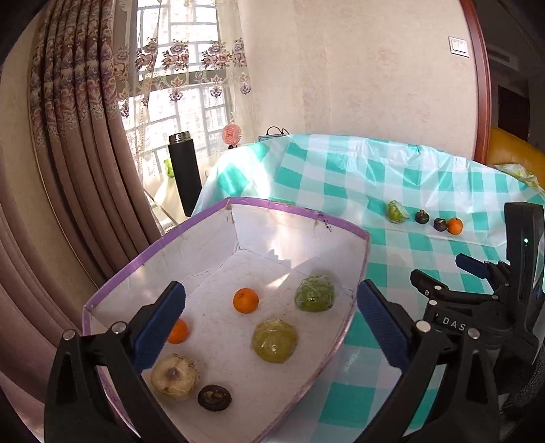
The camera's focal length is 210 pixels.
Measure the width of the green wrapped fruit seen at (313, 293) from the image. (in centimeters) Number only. 5.7
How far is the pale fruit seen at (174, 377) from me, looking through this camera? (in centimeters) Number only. 17.8
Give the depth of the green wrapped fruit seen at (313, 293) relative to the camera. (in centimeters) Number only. 27.8
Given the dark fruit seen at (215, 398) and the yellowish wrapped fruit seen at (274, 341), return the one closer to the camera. dark fruit
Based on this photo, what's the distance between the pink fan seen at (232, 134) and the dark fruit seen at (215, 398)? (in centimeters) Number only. 86.0
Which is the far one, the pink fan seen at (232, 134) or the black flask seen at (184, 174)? pink fan
